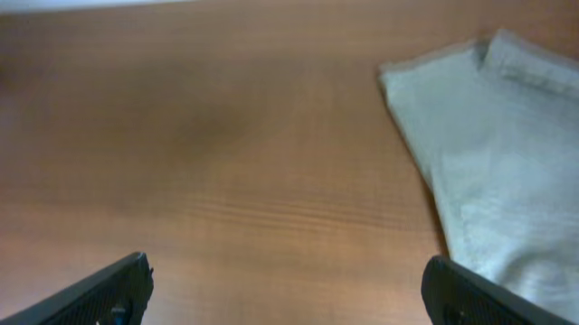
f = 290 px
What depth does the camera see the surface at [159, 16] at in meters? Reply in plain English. About 0.554 m from the camera.
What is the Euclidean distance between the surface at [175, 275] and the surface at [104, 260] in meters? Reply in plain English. They're about 0.114 m apart.
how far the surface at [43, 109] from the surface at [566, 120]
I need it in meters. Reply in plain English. Roughly 0.805 m in a straight line.
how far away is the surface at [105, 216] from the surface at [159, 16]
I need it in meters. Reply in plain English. Around 0.378 m, point to point.
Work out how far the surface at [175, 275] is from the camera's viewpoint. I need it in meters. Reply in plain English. It's roughly 0.386 m from the lens.
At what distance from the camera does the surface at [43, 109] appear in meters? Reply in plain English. It's 0.526 m away.
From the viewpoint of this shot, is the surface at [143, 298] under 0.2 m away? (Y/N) Y
